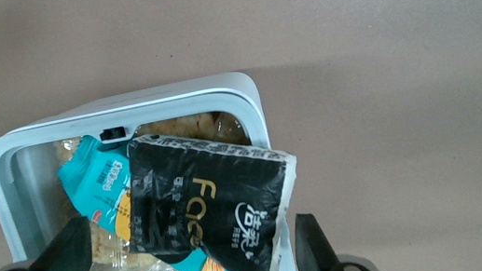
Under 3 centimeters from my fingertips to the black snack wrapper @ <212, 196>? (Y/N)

Y

